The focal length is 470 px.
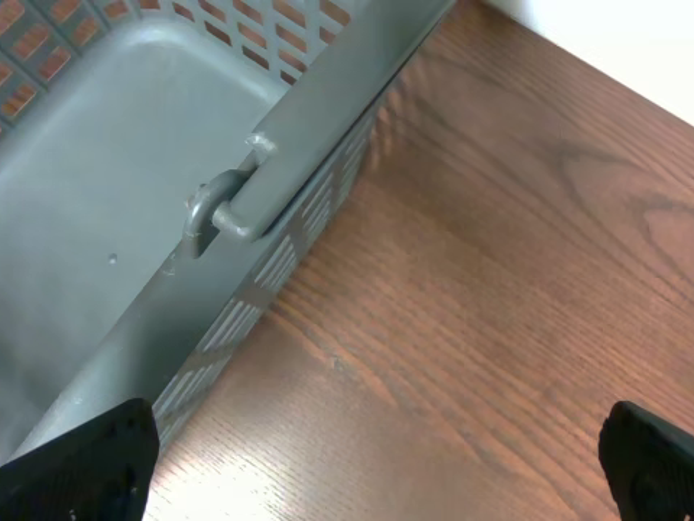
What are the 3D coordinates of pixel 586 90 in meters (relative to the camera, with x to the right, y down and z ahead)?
(0.218, -0.154, 0.412)

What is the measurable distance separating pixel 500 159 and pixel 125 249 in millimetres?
316

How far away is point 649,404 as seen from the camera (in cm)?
35.8

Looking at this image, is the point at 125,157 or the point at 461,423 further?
the point at 125,157

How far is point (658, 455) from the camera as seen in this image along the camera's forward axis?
7.4 centimetres

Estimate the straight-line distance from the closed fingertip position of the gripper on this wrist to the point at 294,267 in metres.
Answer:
0.269

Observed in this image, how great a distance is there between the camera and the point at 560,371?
36.3cm

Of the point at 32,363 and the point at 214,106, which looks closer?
the point at 32,363

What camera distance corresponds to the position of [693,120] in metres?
0.402

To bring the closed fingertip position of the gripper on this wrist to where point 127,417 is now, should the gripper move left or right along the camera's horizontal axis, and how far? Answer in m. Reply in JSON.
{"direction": "left", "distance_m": 0.047}

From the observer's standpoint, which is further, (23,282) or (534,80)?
(534,80)

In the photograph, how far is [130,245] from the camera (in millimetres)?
376

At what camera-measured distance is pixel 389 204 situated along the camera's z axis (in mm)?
390

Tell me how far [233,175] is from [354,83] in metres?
0.037

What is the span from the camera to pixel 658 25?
346mm

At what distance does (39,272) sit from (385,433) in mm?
291

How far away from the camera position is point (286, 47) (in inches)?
13.28

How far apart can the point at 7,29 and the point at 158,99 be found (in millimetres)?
105

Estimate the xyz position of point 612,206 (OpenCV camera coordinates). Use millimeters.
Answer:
(230, -47, 390)

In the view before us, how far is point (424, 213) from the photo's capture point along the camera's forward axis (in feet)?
1.276

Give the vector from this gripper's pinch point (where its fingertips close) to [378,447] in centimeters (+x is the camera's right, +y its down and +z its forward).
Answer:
(1.9, 10.8, 25.8)

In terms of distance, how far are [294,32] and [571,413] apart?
34.7 cm

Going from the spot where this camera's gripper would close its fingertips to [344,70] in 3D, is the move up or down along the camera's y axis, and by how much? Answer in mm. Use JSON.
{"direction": "up", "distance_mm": 79}

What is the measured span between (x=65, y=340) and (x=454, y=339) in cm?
29.5

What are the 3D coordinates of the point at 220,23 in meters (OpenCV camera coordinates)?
(-0.097, -0.183, 0.369)
